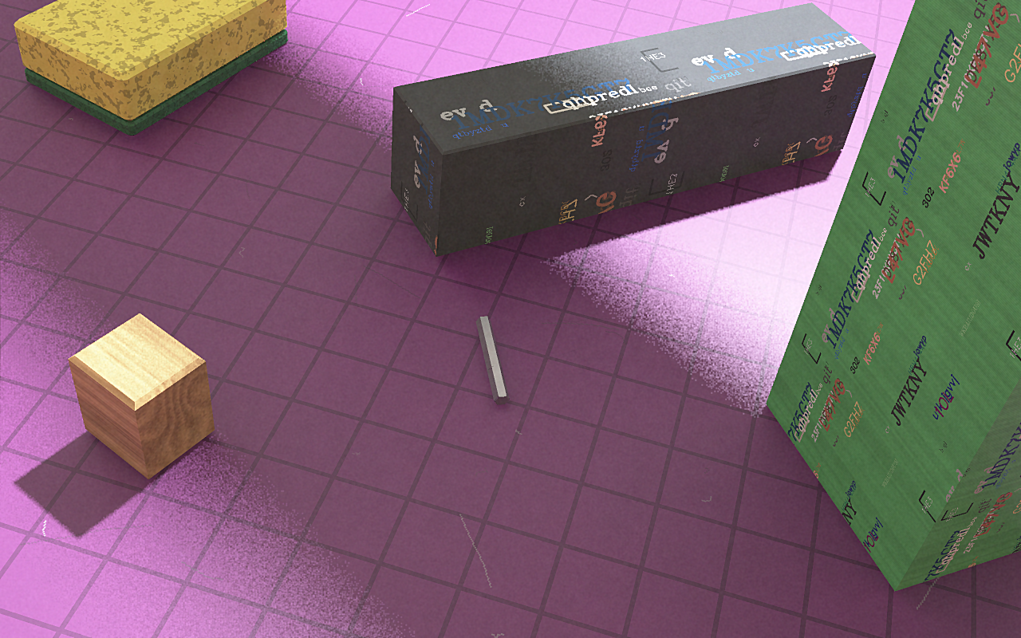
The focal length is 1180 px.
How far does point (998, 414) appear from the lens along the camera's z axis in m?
0.277

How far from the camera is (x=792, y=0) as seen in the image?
0.565 m

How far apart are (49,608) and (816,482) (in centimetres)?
21.9

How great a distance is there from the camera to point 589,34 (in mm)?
526

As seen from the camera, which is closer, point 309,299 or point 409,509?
point 409,509

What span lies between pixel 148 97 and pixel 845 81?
0.263m

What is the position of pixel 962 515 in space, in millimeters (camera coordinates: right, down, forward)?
(119, 52, 310)

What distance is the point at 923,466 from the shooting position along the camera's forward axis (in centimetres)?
30.7

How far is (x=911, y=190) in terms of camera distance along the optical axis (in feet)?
0.951

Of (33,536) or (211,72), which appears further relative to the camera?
(211,72)

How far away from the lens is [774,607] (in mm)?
323

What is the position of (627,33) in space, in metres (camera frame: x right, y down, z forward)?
(0.052, -0.128, 0.530)

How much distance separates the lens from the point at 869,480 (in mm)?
331

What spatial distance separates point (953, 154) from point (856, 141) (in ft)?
0.719

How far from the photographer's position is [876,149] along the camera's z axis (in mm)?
300

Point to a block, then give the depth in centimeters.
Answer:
[143,395], 31.4 centimeters

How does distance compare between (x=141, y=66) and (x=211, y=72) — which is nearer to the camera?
(x=141, y=66)

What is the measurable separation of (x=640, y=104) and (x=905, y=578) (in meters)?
0.180
